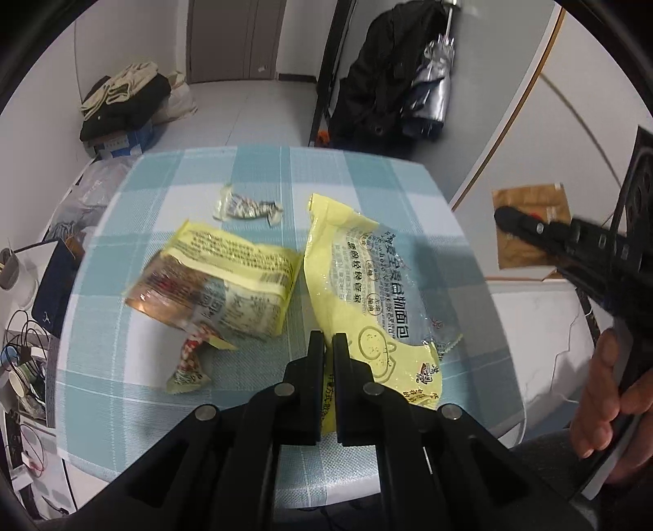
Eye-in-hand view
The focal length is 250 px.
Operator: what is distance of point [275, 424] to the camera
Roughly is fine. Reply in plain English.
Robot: Point [275, 424] is at a depth of 6 centimetres.
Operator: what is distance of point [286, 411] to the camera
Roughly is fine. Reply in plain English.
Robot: Point [286, 411] is at a depth of 7 centimetres.
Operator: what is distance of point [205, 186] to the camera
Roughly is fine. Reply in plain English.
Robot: Point [205, 186] is at a depth of 24 centimetres.
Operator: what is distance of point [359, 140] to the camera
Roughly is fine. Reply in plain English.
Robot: Point [359, 140] is at a depth of 43 centimetres.
